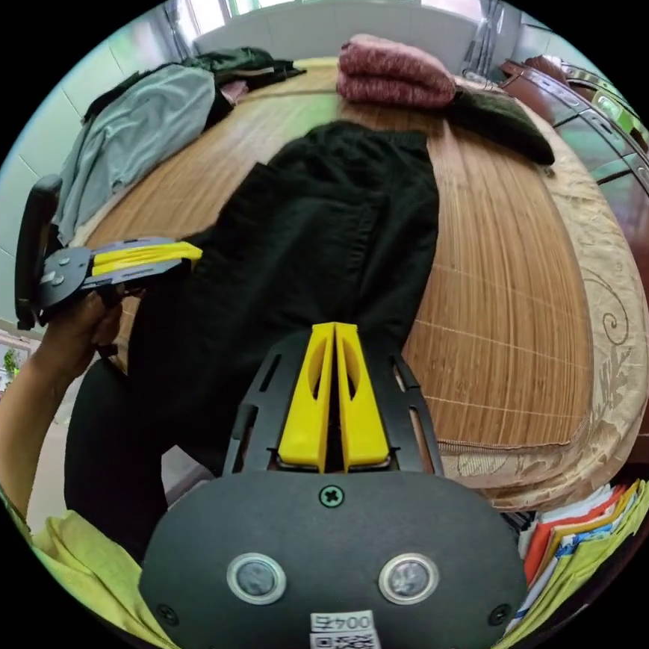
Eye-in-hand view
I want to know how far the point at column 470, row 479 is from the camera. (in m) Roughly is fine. 0.20 m or so.
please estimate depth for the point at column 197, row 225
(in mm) 349 mm.
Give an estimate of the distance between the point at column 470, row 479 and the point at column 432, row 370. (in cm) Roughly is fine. It comes to 18 cm.
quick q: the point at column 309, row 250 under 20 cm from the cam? No
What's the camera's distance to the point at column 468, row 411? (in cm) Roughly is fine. Estimated at 22 cm.
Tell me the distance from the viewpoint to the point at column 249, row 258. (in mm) Its depth is about 285 mm.
